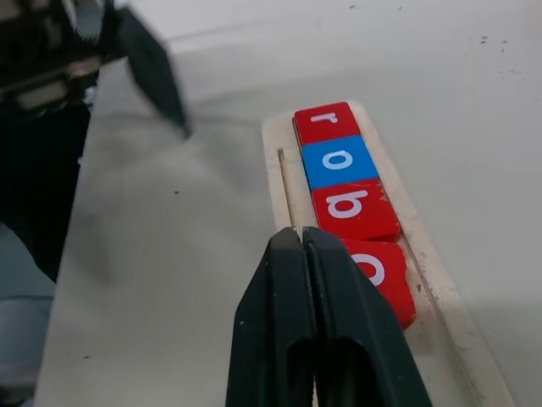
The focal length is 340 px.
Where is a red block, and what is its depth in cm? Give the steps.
Pixel: (354, 211)
Opposite edges: (319, 222), (392, 208)
Size in pixels = √((392 − 319)² + (222 − 208)²) = 74 px
True size ≈ 3.1 cm
Depth = focal length × true size ÷ size in pixels = 340 × 3.1 ÷ 74 = 14.2 cm
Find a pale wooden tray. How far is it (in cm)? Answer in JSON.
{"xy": [458, 368], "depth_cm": 10.5}
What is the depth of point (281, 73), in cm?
23.8
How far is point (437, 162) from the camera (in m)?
0.164
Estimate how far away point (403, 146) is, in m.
0.175
